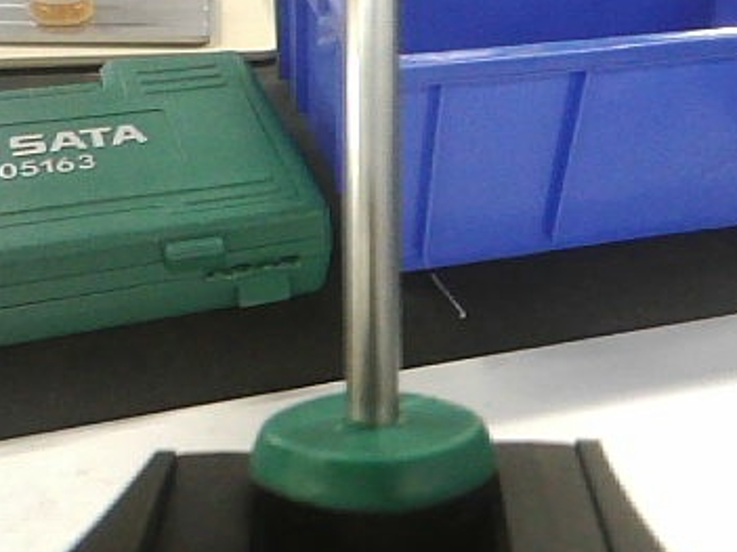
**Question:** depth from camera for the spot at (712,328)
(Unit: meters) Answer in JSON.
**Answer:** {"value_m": 0.77}

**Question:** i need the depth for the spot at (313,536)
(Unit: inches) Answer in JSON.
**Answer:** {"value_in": 4}

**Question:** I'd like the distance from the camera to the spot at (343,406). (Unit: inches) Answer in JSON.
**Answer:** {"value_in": 4}

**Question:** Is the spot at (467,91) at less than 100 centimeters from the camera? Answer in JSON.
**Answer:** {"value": true}

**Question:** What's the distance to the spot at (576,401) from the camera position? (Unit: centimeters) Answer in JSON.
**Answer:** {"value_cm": 70}

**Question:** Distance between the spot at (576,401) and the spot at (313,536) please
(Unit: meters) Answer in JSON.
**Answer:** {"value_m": 0.62}

